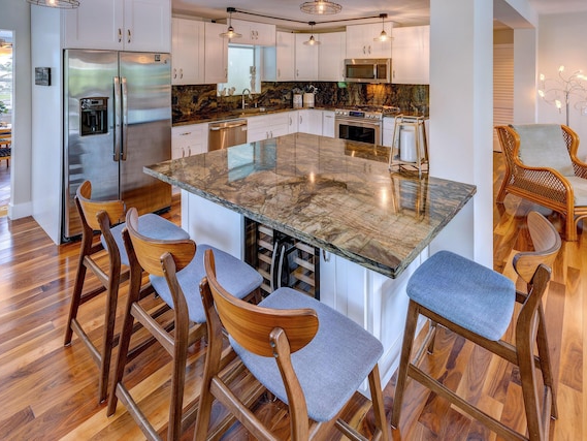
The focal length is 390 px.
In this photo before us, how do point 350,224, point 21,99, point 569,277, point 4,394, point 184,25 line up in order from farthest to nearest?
point 184,25, point 21,99, point 569,277, point 4,394, point 350,224

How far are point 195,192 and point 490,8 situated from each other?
2.04 m

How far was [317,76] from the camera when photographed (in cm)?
685

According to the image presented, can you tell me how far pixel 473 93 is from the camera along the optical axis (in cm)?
217

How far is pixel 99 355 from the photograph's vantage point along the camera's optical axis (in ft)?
6.18

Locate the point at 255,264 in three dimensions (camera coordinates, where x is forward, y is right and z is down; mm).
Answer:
(2063, -202, 234)

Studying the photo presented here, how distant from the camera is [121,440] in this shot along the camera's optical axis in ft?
5.29

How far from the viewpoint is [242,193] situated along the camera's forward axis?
1.77m

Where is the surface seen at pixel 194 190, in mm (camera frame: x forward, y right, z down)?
(1846, -470, -142)

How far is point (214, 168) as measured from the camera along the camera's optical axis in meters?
2.21

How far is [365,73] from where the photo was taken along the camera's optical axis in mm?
6159

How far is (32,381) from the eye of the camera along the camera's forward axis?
191 cm

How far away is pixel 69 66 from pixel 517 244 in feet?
13.9

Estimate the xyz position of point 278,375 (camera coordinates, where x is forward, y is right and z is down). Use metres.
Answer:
(1.15, -0.05, 0.46)

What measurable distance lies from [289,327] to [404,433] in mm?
1133

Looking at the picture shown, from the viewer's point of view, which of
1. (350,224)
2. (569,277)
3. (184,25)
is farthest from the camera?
(184,25)

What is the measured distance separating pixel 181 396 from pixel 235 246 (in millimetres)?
879

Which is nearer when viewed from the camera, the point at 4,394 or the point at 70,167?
the point at 4,394

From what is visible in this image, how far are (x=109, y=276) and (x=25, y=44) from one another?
3.22m

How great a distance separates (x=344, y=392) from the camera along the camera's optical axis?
1102mm

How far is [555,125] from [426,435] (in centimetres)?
423

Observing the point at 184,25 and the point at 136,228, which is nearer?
the point at 136,228

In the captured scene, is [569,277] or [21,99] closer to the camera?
[569,277]
